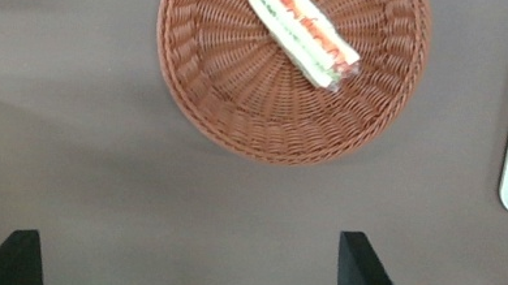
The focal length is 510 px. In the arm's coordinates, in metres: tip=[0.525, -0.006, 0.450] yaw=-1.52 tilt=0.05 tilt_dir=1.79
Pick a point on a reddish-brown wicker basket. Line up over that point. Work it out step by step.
Reddish-brown wicker basket: pixel (229, 76)
Spot straight below the gripper: (235, 57)
Error right in the picture ≈ -0.007 m
Error up in the picture ≈ -0.023 m
Picture right, in the arm's axes = (cos(yaw), sin(yaw)) = (cos(-1.52), sin(-1.52)) = (0.051, -0.999)
Picture up, in the arm's axes = (-sin(yaw), cos(yaw)) = (0.999, 0.051)
Move = error right * picture right + error up * picture up = -0.007 * (0.051, -0.999) + (-0.023) * (0.999, 0.051) = (-0.023, 0.006) m
New position = tip + move = (0.525, -0.006) + (-0.023, 0.006) = (0.502, 0.000) m
Distance to move = sqrt((-0.023)^2 + 0.006^2) = 0.024 m
Lined up already (within 0.02 m)? 0.024 >= 0.02, so no
